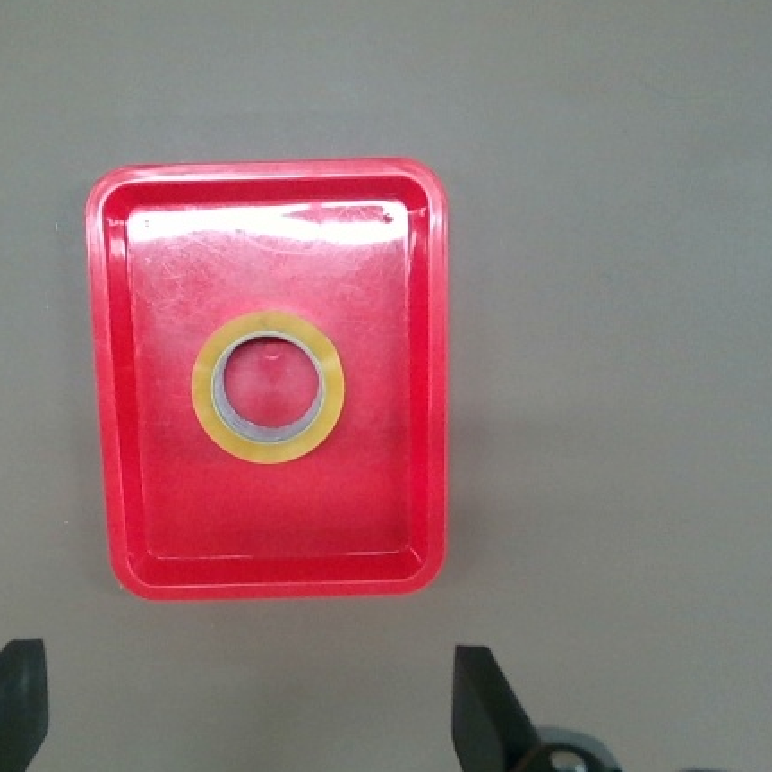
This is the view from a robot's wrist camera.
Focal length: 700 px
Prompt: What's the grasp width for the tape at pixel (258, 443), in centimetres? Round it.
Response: ~11 cm

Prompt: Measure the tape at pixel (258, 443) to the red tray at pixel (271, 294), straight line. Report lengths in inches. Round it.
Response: ~5 in

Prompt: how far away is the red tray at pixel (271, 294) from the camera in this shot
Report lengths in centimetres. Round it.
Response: ~54 cm

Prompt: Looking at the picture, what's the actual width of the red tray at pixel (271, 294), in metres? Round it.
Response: ~0.26 m

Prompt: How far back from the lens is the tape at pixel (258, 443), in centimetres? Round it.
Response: ~51 cm

